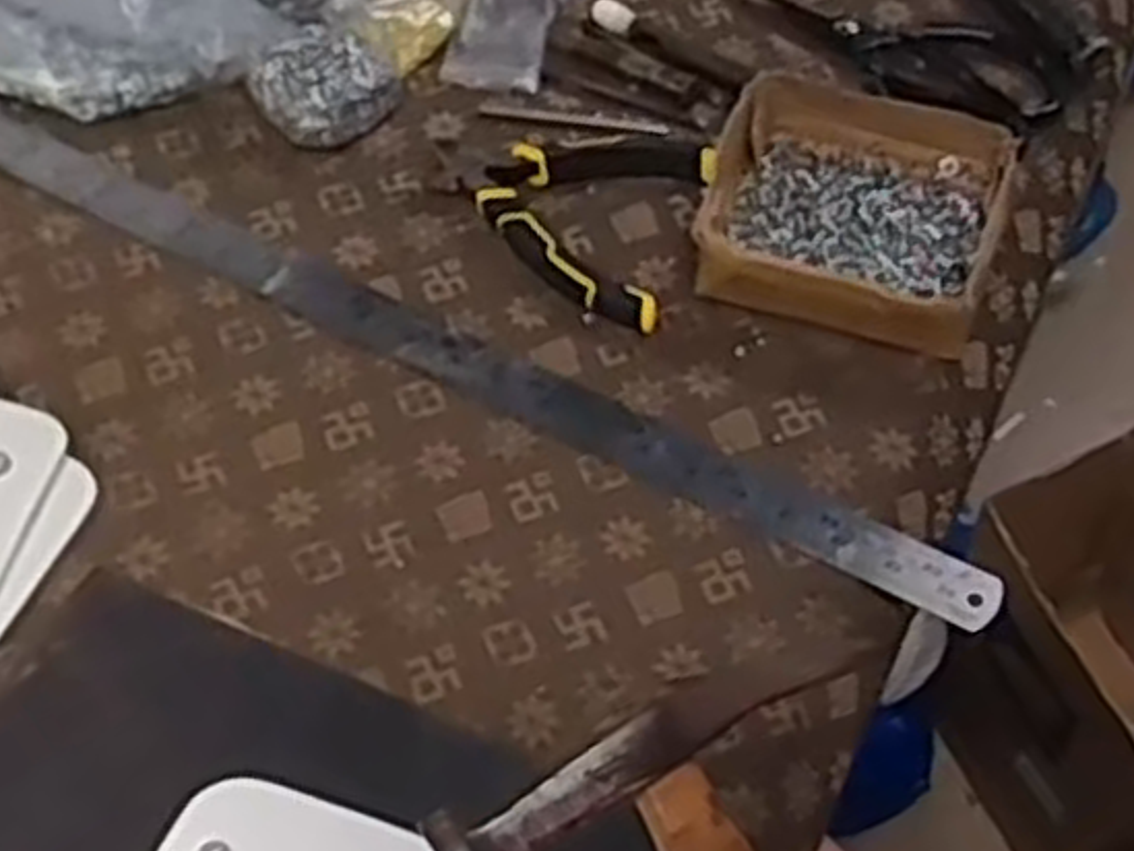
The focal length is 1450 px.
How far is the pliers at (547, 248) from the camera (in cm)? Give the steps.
Edges: (464, 184), (709, 184)
Actual span across the line of sight ≈ 12.0 cm
Span in the image = 709 - 464 = 245 px
Distance = focal length × actual span / span in the image = 1450 × 12.0 / 245 = 71.0 cm
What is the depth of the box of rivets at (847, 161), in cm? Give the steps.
Edges: (715, 144), (1008, 221)
Actual span across the line of sight ≈ 14.8 cm
Span in the image = √((1008 - 715)² + (221 - 144)²) = 303 px
Distance = focal length × actual span / span in the image = 1450 × 14.8 / 303 = 70.8 cm
